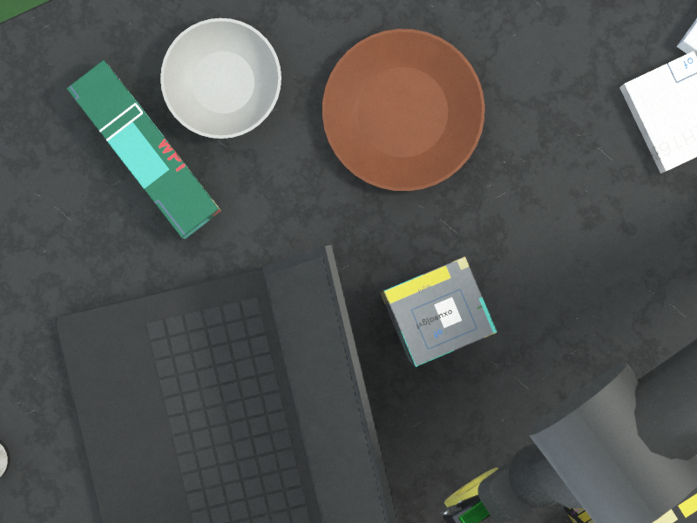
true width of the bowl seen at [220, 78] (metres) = 0.1
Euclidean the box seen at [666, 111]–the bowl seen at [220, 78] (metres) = 0.4
